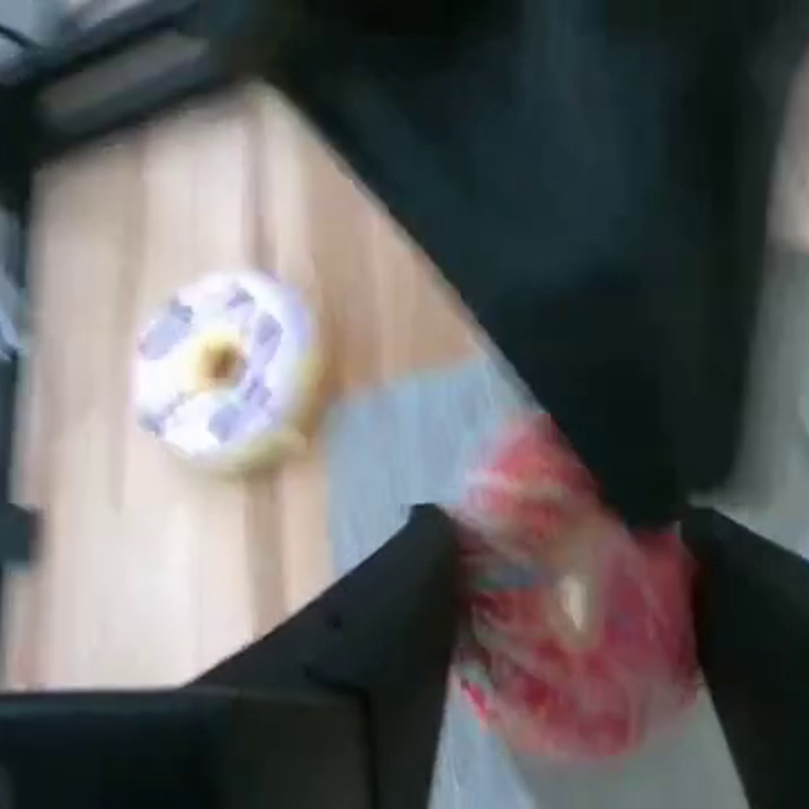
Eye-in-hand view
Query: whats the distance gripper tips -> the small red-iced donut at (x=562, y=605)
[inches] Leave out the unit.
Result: 0.6
